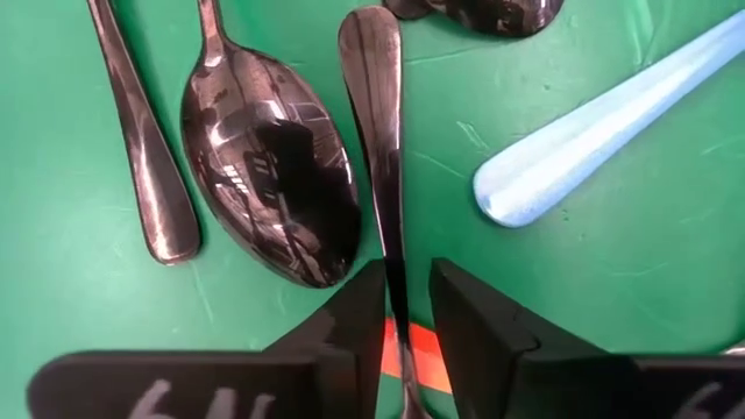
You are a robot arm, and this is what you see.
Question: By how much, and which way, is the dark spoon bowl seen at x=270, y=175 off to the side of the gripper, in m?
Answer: Left: 0.032 metres.

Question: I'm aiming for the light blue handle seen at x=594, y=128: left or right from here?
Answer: Right.

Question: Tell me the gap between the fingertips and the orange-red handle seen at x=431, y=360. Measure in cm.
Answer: About 2.3 centimetres.

